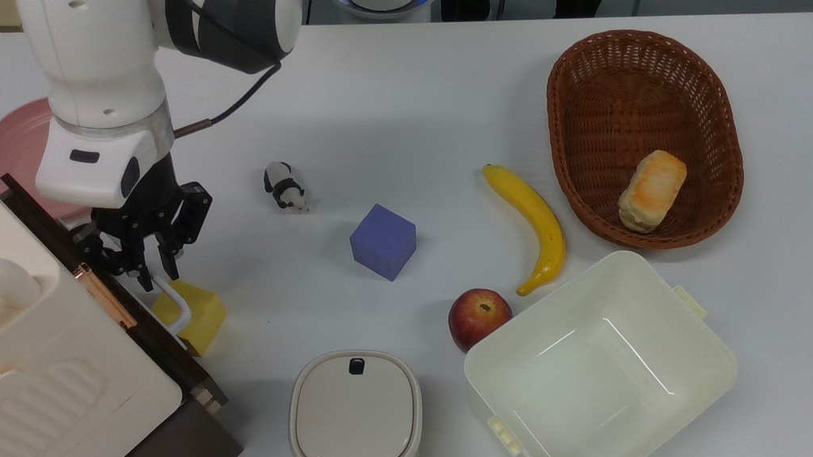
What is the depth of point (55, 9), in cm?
47.4
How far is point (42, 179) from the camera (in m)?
0.539
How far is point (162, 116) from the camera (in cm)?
58.0
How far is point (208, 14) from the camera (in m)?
0.546
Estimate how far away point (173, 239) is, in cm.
70.3
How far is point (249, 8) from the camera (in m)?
0.543
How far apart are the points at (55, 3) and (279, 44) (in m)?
0.162
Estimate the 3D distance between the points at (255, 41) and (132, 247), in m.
0.242
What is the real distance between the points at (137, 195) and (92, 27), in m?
0.163
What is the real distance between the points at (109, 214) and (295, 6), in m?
0.251
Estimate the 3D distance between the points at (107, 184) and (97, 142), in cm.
3.7
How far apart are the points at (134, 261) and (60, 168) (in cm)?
16.8
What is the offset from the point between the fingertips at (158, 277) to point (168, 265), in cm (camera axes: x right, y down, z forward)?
1.4, -1.2, -1.0
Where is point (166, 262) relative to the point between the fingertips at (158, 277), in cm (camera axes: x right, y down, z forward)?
1.3, -1.6, -1.1
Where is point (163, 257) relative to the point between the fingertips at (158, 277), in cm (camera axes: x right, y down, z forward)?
0.8, -2.1, -0.8
